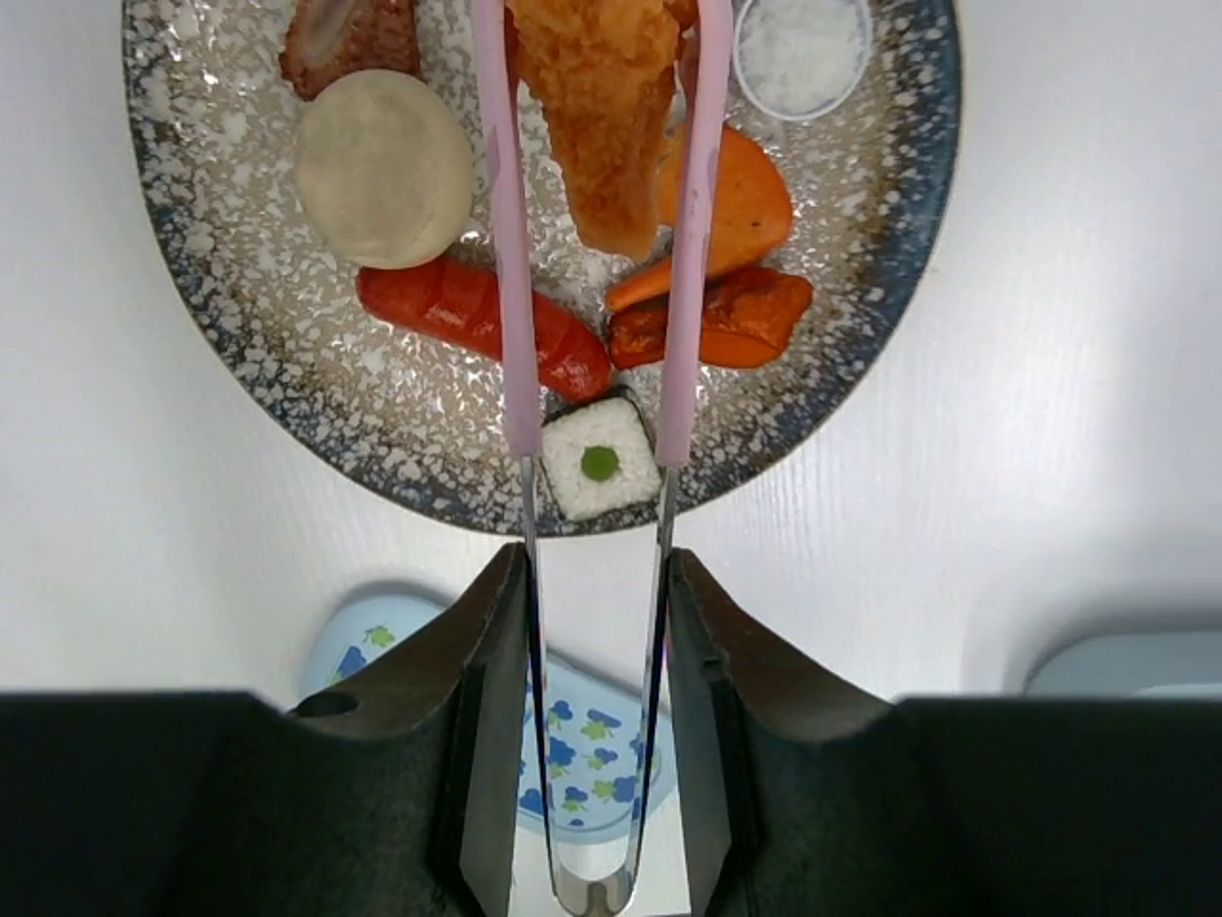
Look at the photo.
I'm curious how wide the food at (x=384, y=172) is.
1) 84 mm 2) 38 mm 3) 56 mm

3

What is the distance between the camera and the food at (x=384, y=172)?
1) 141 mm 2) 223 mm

2

